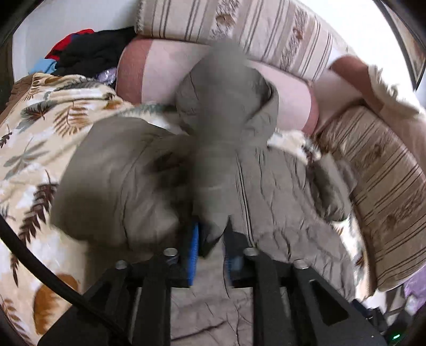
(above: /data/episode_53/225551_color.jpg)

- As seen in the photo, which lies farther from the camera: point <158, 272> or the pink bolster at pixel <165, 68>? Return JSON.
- {"result": "pink bolster at pixel <165, 68>"}
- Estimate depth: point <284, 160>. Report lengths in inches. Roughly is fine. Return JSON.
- {"result_in": 16}
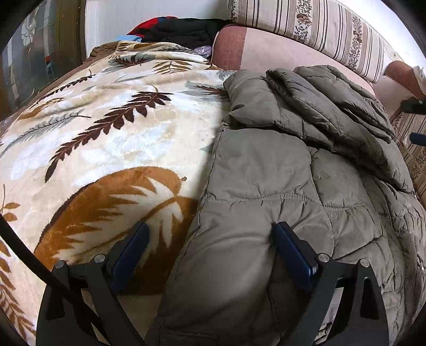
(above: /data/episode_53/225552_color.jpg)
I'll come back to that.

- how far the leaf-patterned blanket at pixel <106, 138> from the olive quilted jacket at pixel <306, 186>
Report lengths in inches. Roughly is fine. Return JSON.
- {"result_in": 8}
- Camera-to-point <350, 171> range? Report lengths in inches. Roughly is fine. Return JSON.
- {"result_in": 6}
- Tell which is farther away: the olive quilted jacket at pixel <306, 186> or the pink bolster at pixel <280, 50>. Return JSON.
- {"result": "pink bolster"}
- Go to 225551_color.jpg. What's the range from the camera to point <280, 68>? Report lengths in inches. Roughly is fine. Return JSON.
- {"result_in": 19}
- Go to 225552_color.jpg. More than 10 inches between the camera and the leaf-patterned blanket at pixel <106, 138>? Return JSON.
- {"result": false}
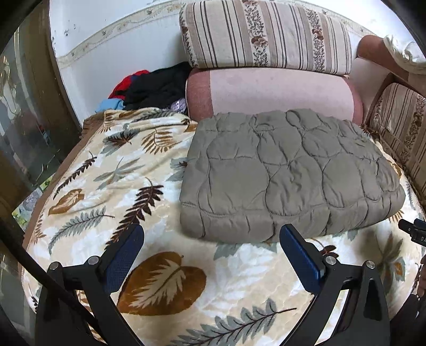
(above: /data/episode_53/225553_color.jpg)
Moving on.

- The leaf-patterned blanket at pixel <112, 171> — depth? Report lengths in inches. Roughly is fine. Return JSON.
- {"result_in": 17}
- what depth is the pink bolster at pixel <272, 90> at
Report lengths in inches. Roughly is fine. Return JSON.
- {"result_in": 20}
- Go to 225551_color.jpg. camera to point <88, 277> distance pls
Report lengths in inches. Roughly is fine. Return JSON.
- {"result_in": 5}
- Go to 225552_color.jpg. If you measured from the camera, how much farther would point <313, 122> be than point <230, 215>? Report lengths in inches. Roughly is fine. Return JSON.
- {"result_in": 2}
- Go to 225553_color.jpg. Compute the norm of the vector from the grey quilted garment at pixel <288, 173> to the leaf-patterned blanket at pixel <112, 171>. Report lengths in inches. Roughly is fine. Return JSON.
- {"result_in": 19}
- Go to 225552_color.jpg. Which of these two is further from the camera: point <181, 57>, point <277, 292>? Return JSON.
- {"result": "point <181, 57>"}
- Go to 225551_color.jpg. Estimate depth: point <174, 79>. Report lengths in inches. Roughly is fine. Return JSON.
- {"result_in": 16}
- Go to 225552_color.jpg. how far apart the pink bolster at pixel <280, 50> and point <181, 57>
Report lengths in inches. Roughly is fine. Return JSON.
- {"result_in": 13}
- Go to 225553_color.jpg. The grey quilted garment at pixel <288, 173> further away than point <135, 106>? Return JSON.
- {"result": false}
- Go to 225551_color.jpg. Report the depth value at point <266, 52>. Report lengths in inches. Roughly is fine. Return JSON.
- {"result_in": 17}
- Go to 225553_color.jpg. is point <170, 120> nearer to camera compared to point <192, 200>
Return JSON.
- {"result": false}
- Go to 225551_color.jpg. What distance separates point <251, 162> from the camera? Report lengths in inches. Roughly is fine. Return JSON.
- {"result_in": 14}
